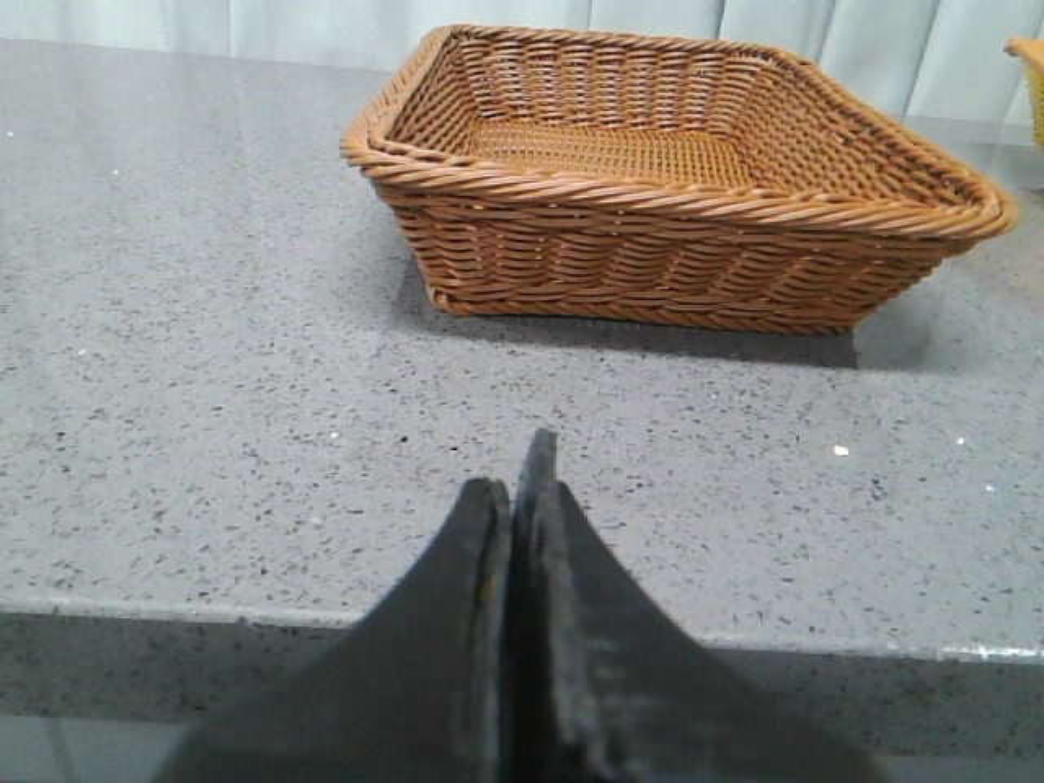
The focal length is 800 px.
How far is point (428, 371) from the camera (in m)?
0.280
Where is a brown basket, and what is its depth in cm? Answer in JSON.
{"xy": [788, 178], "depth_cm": 43.9}
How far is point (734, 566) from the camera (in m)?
0.208
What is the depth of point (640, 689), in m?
0.065
